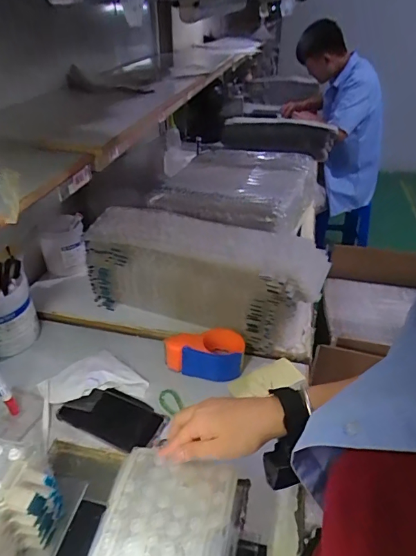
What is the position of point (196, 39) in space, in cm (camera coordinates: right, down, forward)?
(-4.9, -102.4, 176.8)

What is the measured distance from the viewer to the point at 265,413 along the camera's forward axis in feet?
1.379

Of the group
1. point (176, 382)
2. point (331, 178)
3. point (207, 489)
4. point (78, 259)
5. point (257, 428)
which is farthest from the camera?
point (331, 178)

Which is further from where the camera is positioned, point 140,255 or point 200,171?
point 200,171

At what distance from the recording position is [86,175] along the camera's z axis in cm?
62.0

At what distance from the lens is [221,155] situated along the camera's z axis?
129.6cm

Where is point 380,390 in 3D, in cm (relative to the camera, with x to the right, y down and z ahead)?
(11.3, 7.4, 26.9)

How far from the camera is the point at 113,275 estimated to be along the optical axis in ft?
2.827

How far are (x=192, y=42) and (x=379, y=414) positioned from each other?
5.922 ft

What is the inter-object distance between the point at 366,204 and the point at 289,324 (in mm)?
1584

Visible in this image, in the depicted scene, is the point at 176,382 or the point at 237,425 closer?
the point at 237,425

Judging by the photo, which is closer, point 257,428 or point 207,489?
point 257,428

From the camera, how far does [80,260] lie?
1.008 meters

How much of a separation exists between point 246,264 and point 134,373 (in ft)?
0.919

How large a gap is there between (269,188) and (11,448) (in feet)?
2.751

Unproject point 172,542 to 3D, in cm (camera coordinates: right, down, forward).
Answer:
(-3.6, 26.4, 41.0)

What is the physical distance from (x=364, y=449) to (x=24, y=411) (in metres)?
0.599

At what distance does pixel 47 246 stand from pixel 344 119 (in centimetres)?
147.8

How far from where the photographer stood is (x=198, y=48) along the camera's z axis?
1.760 metres

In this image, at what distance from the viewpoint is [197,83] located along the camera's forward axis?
3.651 ft

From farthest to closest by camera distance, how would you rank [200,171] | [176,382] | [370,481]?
[200,171] → [176,382] → [370,481]

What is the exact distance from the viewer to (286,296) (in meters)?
0.683

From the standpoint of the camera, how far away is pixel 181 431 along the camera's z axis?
460 mm
